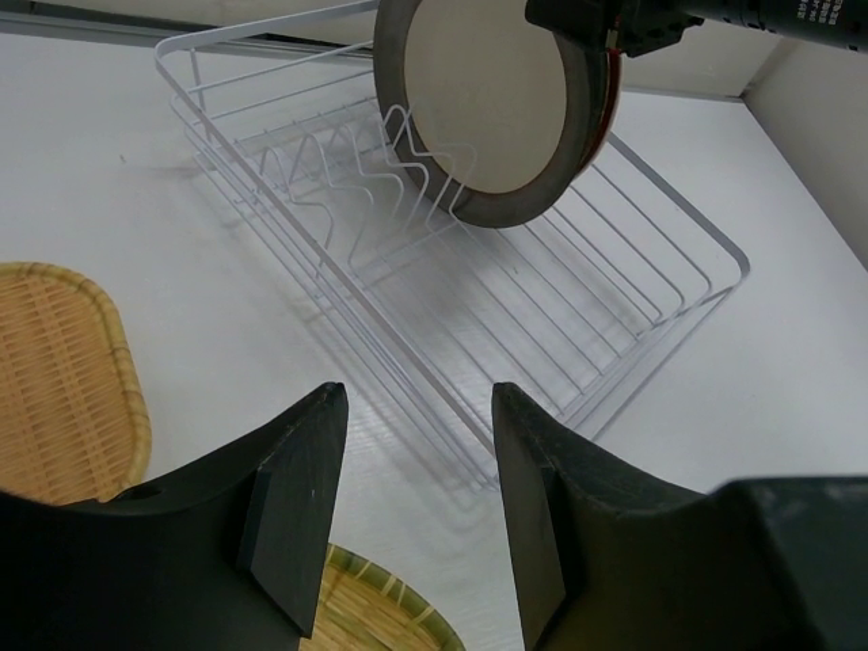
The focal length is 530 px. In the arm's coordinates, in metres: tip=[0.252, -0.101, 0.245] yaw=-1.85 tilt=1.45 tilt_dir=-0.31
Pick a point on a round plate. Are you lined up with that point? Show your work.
Round plate: at (486, 80)
Going straight down, the gripper lands at: (328, 546)
Offset right in the picture ≈ 0.074 m
Offset up in the picture ≈ 0.324 m
Picture right, in the arm's axes = (cos(yaw), sin(yaw)) = (cos(-1.85), sin(-1.85)) = (-0.276, -0.961)
Picture up, in the arm's axes = (-sin(yaw), cos(yaw)) = (0.961, -0.276)
Move = offset right × picture right + offset up × picture up = 0.074 × (-0.276, -0.961) + 0.324 × (0.961, -0.276) = (0.291, -0.161) m
New position = tip + move = (0.252, -0.101) + (0.291, -0.161) = (0.543, -0.262) m
Length of the move = √(0.291² + (-0.161)²) = 0.333 m
Lined up (within 0.02 m)? 0.333 ≥ 0.02, so no
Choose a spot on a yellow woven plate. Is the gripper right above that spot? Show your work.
Yellow woven plate: at (73, 417)
Going straight down, the gripper lands at: (328, 546)
Offset right in the picture ≈ -0.167 m
Offset up in the picture ≈ 0.064 m
Picture right, in the arm's axes = (cos(yaw), sin(yaw)) = (cos(-1.85), sin(-1.85)) = (-0.276, -0.961)
Picture up, in the arm's axes = (-sin(yaw), cos(yaw)) = (0.961, -0.276)
Move = offset right × picture right + offset up × picture up = -0.167 × (-0.276, -0.961) + 0.064 × (0.961, -0.276) = (0.108, 0.143) m
New position = tip + move = (0.252, -0.101) + (0.108, 0.143) = (0.360, 0.042) m
Length of the move = √(0.108² + 0.143²) = 0.179 m
Lined up (within 0.02 m)? 0.179 ≥ 0.02, so no
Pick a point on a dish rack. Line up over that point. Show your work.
Dish rack: at (571, 304)
Going straight down, the gripper lands at: (328, 546)
Offset right in the picture ≈ 0.211 m
Offset up in the picture ≈ 0.233 m
Picture right, in the arm's axes = (cos(yaw), sin(yaw)) = (cos(-1.85), sin(-1.85)) = (-0.276, -0.961)
Picture up, in the arm's axes = (-sin(yaw), cos(yaw)) = (0.961, -0.276)
Move = offset right × picture right + offset up × picture up = 0.211 × (-0.276, -0.961) + 0.233 × (0.961, -0.276) = (0.166, -0.267) m
New position = tip + move = (0.252, -0.101) + (0.166, -0.267) = (0.418, -0.368) m
Length of the move = √(0.166² + (-0.267)²) = 0.314 m
Lined up before the move (within 0.02 m)? 0.314 ≥ 0.02, so no
